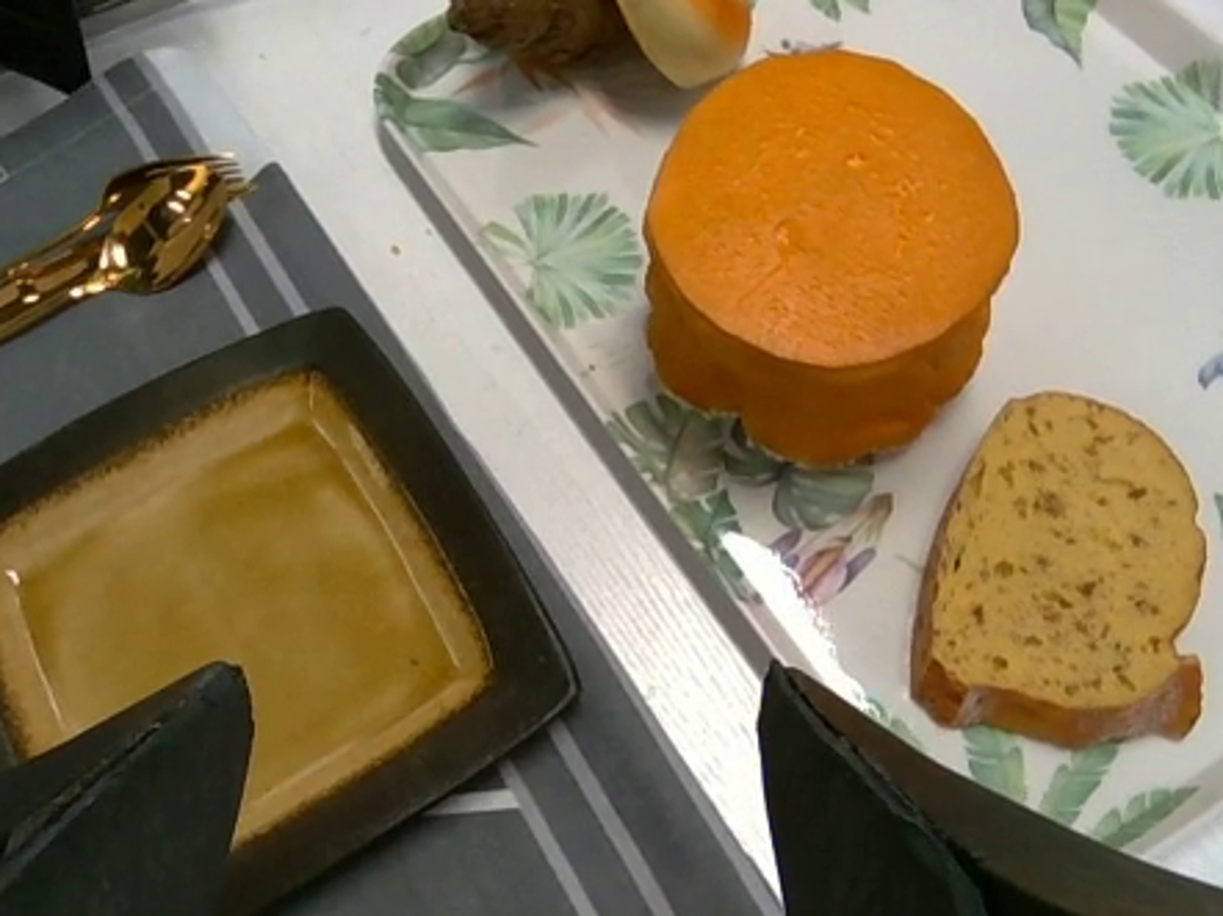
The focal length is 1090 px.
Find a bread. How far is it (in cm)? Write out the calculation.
Location: (1066, 557)
Edges: (1053, 742), (1066, 394)
Size in pixels = √((1066 − 1053)² + (742 − 394)²) = 348 px
True size ≈ 11.9 cm
Distance from the camera = focal length × true size ÷ size in pixels = 1090 × 11.9 ÷ 348 = 37.3 cm
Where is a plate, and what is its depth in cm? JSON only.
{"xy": [267, 513], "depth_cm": 40.8}
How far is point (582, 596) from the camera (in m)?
0.390
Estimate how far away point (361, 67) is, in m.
0.510
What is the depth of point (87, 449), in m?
0.411
